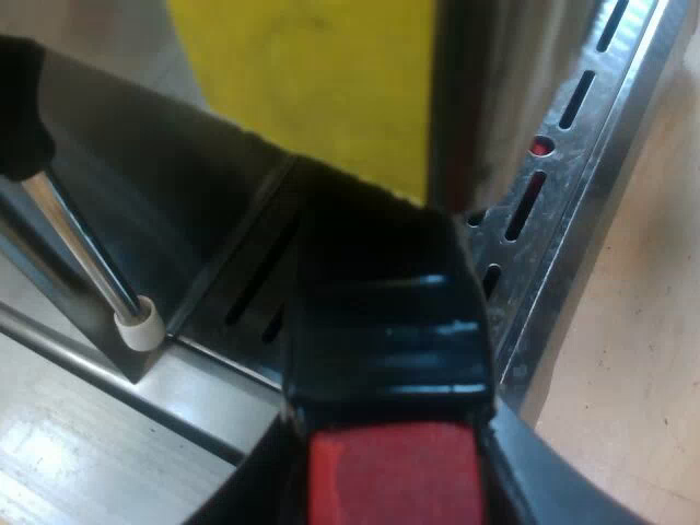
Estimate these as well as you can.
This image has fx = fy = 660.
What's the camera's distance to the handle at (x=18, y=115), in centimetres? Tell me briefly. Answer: In this image, the depth of the handle at (x=18, y=115) is roughly 13.2 cm.
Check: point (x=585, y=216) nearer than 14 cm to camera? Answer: no
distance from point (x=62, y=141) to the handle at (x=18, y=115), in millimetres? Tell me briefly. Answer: The direct distance between point (x=62, y=141) and the handle at (x=18, y=115) works out to 24 mm.
